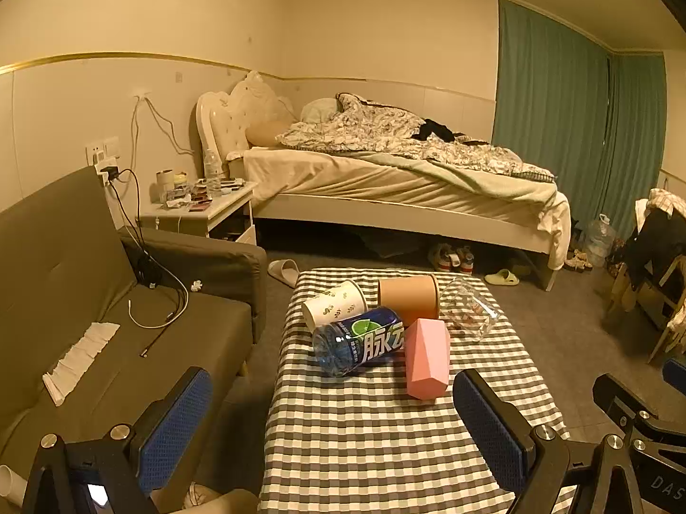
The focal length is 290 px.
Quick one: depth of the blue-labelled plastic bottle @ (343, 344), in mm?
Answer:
348 mm.
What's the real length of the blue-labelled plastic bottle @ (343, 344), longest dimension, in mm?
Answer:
120 mm.
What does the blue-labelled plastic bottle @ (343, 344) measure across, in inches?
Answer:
2.4 in.
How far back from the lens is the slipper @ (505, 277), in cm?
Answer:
155.3 cm.
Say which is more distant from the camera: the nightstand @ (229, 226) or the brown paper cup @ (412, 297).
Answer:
The nightstand.
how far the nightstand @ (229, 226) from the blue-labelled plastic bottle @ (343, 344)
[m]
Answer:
1.220 m.
